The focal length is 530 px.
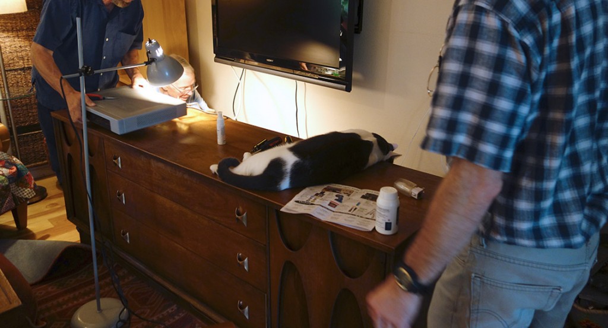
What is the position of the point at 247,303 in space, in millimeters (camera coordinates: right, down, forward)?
(-193, 473, 1793)

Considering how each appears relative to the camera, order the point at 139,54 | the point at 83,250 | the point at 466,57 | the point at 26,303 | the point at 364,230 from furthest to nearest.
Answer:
the point at 139,54, the point at 83,250, the point at 26,303, the point at 364,230, the point at 466,57

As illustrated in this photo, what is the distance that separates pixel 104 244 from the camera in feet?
7.25

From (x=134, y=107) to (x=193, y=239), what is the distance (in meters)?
0.61

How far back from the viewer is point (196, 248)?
1.91m

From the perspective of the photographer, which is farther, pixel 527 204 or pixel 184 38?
pixel 184 38

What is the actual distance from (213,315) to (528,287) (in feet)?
4.25

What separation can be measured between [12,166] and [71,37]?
0.78m

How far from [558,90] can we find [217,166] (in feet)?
3.66

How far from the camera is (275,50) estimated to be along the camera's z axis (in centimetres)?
249

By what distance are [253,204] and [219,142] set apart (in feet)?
1.47

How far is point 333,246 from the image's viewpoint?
1446mm

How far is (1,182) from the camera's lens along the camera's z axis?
100 inches

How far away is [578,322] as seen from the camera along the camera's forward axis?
5.71ft

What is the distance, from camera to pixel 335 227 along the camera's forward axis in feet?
4.46

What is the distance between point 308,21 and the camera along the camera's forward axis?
228 cm

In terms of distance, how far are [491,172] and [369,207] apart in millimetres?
647

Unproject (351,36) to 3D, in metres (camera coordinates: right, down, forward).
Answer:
(0.19, -0.51, 2.11)

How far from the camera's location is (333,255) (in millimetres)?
1444

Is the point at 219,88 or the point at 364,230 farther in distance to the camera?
the point at 219,88

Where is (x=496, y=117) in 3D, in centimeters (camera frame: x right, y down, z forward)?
(29, -7, 79)

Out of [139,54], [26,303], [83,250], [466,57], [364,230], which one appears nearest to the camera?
[466,57]

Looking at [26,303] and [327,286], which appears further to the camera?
[26,303]
